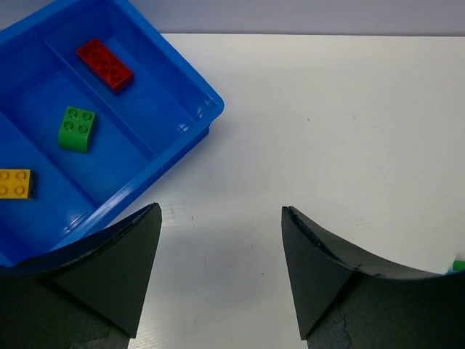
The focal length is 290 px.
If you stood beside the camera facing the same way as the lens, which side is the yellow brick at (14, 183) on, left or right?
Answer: left
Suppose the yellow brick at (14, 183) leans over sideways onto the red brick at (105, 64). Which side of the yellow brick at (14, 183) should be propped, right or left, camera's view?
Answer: right
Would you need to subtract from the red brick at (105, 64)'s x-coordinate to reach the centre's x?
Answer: no
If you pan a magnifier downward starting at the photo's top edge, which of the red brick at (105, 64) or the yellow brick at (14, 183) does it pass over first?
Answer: the red brick
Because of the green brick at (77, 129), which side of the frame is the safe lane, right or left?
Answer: right
